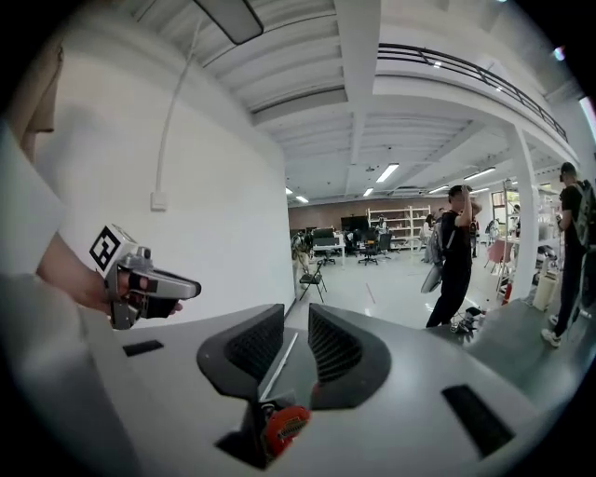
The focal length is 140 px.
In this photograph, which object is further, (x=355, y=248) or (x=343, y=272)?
(x=355, y=248)

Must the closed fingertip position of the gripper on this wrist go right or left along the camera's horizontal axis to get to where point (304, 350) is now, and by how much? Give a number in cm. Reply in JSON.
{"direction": "right", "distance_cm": 7.5}

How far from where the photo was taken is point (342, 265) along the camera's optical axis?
4.656 meters

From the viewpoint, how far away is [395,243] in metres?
5.449

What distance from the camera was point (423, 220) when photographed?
16.386 ft

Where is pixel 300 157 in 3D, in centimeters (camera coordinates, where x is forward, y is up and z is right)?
(277.2, 166.7, 5.7)

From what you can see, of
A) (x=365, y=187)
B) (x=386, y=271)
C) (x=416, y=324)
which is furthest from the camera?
(x=365, y=187)

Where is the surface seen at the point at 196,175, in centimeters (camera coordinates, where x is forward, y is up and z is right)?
(79.4, 41.2, -68.4)

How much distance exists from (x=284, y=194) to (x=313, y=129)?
114.7cm

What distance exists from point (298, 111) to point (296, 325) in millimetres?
2775

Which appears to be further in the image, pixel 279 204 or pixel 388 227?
pixel 388 227

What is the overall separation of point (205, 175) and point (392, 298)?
325.9 cm

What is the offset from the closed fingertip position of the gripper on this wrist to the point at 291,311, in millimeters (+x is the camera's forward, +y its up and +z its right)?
(2156, -1254, -92)

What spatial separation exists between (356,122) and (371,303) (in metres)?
2.873

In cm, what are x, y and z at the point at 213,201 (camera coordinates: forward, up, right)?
(94.7, 25.8, -62.7)

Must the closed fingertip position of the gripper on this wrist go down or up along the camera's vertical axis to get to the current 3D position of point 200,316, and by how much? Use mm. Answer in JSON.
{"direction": "down", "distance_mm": 475}

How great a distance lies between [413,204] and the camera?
4.902 metres

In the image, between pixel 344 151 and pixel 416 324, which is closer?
pixel 416 324

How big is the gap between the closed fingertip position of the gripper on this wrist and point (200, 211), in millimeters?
998

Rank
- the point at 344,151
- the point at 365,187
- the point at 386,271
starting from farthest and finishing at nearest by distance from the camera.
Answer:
the point at 365,187 > the point at 386,271 > the point at 344,151

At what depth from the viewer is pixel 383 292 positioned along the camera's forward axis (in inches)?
100.05

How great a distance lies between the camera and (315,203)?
5288 mm

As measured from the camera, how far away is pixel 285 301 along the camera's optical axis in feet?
6.880

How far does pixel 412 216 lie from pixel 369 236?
2.122 m

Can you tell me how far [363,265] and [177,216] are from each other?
495.1 centimetres

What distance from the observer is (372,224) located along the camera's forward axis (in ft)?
17.657

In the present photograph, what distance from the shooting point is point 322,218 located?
523.5 cm
